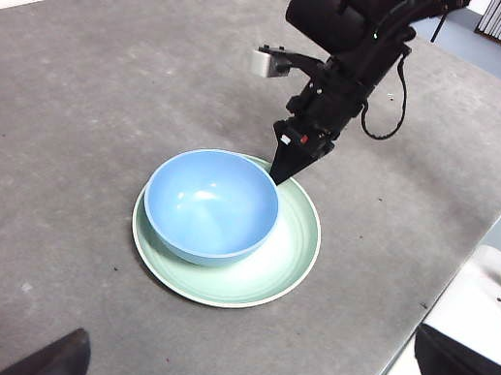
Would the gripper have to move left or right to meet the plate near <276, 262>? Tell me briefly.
Measured against the claw, the plate near <276, 262> lies right.
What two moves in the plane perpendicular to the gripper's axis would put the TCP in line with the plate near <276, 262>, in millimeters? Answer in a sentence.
The gripper should go 23 mm to the right and 128 mm down.
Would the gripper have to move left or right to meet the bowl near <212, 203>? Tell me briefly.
Measured against the claw, the bowl near <212, 203> lies left.
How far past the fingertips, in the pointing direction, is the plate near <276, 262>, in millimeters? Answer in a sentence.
The approach depth from the fingertips to the plate near <276, 262> is about 336 mm.
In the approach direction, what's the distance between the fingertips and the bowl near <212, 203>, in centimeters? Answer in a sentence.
Moving straight along its axis, the tool tip reaches the level of the bowl near <212, 203> after 38.6 cm.
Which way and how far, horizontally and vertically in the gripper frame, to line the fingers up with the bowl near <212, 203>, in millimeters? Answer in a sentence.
Move the gripper 50 mm to the left and 75 mm down.
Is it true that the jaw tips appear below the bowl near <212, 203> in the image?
Yes.
